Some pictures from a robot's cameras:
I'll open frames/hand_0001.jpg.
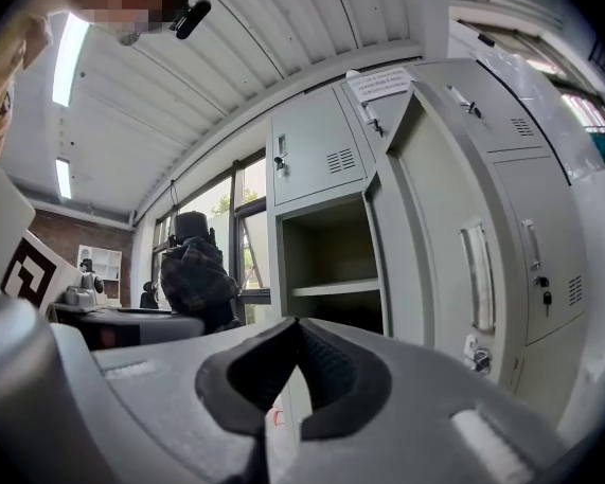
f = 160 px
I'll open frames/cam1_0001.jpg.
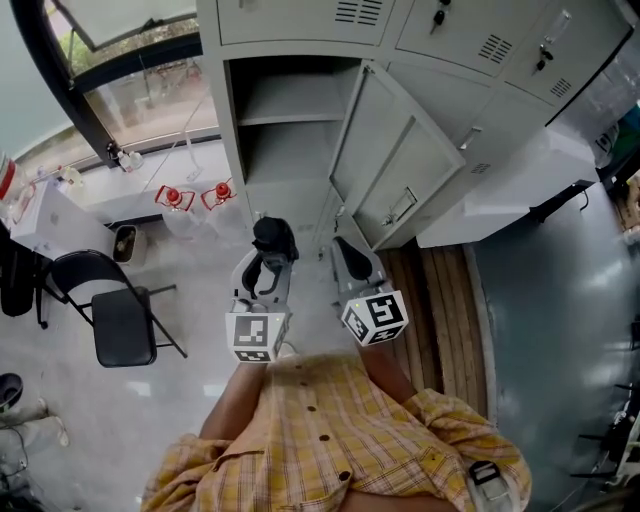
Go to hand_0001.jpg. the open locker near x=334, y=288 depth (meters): 0.404
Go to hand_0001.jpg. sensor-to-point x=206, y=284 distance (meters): 0.127
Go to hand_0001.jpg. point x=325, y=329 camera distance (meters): 0.089
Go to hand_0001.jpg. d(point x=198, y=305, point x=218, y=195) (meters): 2.207
